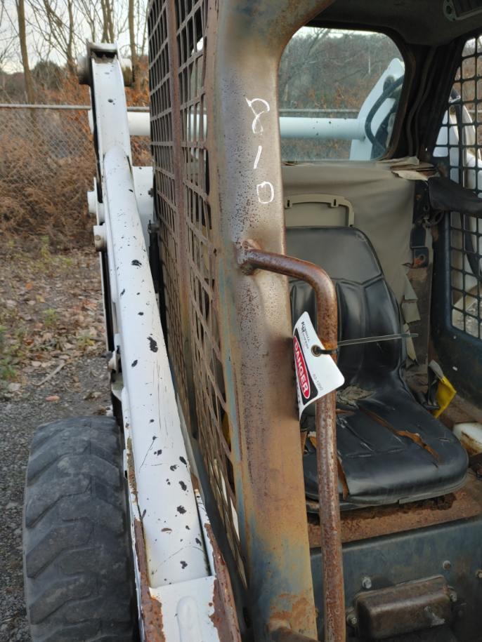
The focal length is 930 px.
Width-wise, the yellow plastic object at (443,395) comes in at 0.04 metres.
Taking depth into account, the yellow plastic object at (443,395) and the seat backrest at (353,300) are 0.33 metres apart.
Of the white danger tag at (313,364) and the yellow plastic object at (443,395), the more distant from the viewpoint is the yellow plastic object.
